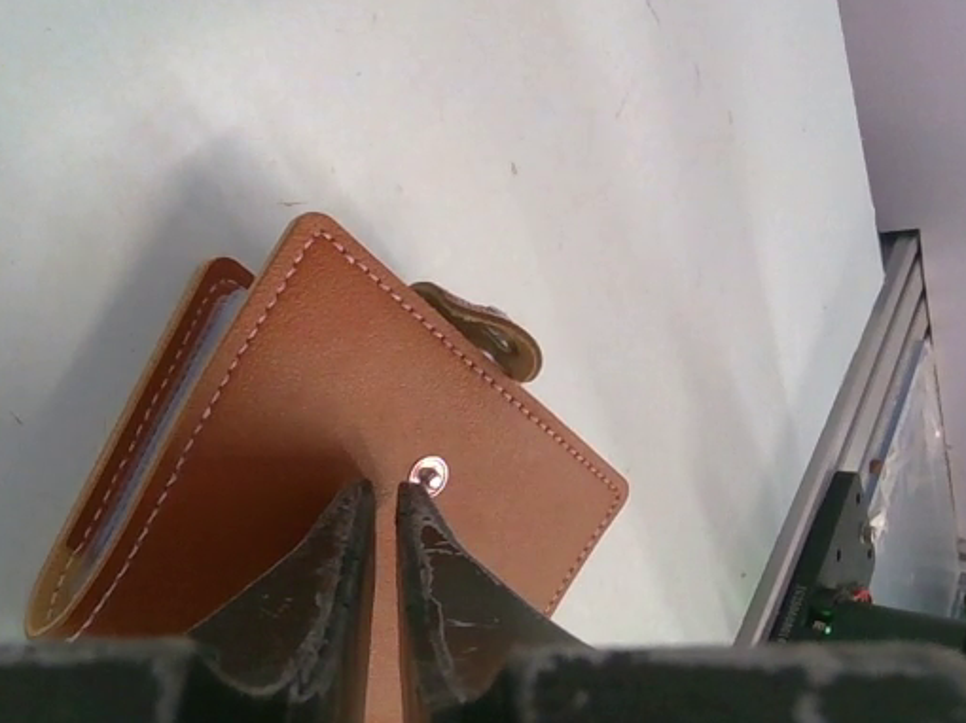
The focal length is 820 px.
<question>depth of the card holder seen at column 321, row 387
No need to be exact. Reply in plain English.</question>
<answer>Depth: 0.14 metres.</answer>
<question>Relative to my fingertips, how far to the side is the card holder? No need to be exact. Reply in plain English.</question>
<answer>Should be 0.01 metres left.</answer>
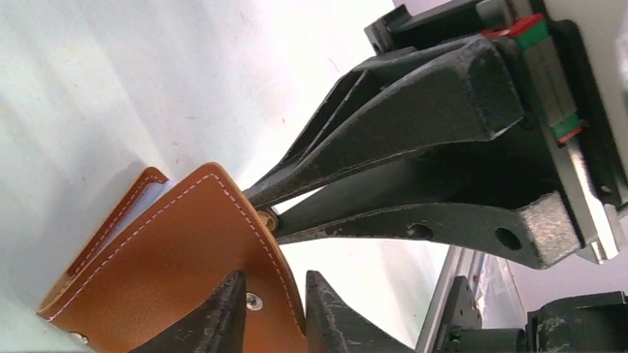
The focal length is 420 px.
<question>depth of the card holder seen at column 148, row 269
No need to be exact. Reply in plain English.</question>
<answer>Depth: 0.15 metres.</answer>
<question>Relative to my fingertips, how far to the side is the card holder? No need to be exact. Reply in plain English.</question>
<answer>Should be 0.04 metres left.</answer>
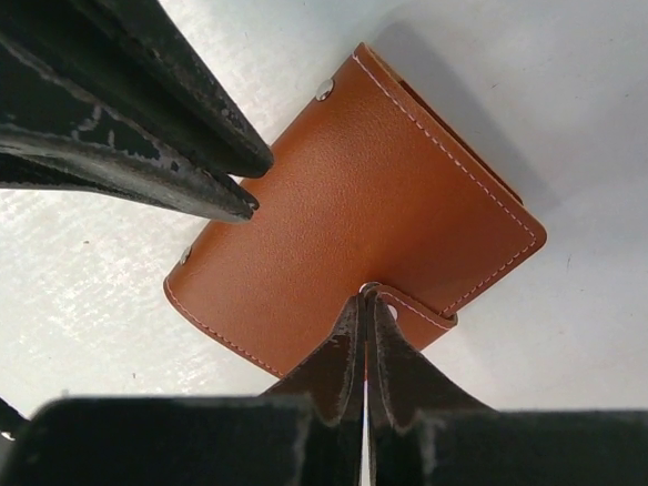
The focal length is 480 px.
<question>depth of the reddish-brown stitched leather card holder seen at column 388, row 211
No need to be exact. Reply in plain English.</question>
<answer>Depth: 0.14 metres.</answer>
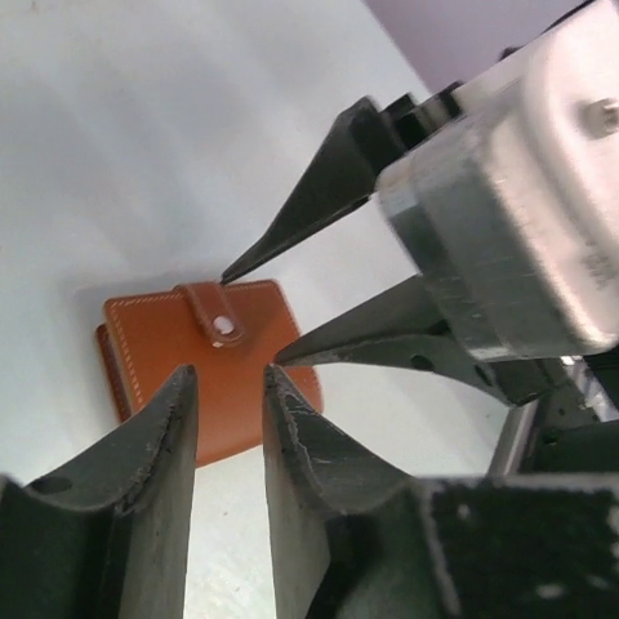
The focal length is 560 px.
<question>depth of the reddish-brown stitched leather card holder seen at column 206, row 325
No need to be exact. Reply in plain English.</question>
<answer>Depth: 0.25 metres.</answer>
